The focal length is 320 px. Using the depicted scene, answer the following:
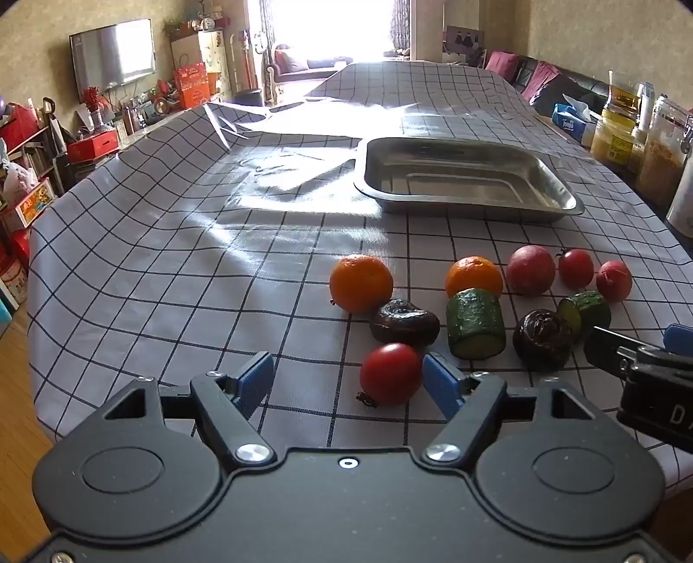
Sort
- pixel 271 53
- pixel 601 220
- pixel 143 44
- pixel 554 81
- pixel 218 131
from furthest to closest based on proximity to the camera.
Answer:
pixel 271 53
pixel 143 44
pixel 554 81
pixel 218 131
pixel 601 220

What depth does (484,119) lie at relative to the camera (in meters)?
0.550

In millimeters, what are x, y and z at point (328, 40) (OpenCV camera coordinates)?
(-300, -3324, 3530)

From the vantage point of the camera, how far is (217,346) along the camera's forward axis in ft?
0.674

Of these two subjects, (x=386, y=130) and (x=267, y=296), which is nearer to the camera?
(x=267, y=296)

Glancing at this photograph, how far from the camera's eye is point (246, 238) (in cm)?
29.3

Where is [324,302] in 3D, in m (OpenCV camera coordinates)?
(-0.019, 0.015, 0.233)

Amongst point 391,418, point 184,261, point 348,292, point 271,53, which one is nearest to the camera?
point 391,418

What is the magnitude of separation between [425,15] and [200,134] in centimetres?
399.0

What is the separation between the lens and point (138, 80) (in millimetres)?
2473

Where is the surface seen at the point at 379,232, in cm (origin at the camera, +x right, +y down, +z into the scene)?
(2.6, -4.6, 29.2)

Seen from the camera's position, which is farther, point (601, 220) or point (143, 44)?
point (143, 44)

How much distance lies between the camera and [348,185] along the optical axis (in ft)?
1.185

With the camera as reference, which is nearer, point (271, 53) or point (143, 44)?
point (143, 44)

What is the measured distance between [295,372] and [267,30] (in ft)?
15.905

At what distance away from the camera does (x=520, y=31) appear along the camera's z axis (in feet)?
8.237

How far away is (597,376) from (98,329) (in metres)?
0.392

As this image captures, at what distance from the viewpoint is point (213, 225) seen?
315 mm

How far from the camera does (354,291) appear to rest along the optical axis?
0.206m

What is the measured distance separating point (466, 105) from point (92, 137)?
2431 mm

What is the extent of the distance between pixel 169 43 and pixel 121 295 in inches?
172.34

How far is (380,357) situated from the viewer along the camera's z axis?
163 mm

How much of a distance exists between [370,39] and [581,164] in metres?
4.355
